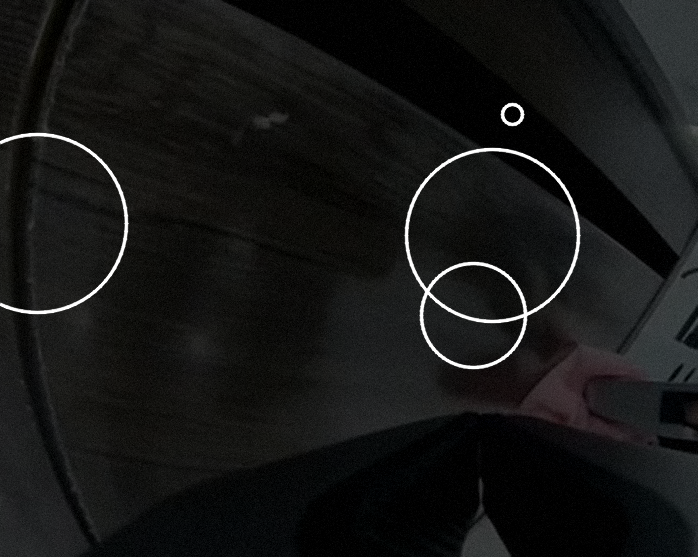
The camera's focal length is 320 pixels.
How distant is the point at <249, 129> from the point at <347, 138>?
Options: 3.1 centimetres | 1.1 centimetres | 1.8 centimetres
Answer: 3.1 centimetres
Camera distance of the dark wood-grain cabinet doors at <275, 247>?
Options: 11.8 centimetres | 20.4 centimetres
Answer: 11.8 centimetres
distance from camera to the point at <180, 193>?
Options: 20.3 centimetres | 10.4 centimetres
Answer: 10.4 centimetres
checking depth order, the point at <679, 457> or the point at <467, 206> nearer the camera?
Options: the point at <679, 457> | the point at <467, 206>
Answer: the point at <679, 457>
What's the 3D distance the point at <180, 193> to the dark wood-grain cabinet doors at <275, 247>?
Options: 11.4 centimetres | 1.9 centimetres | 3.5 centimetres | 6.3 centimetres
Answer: 3.5 centimetres
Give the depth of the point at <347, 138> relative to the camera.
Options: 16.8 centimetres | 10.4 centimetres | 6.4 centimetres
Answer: 10.4 centimetres
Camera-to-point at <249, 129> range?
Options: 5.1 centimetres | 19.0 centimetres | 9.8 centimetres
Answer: 9.8 centimetres
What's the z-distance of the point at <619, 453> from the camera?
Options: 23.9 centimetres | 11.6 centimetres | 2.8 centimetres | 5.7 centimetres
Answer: 5.7 centimetres
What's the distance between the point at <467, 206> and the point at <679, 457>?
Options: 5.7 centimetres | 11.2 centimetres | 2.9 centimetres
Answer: 11.2 centimetres
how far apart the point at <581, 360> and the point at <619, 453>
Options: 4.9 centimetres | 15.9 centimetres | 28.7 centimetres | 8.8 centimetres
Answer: 15.9 centimetres
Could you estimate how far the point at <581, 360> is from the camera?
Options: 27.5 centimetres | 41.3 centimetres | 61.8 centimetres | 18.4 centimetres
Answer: 18.4 centimetres
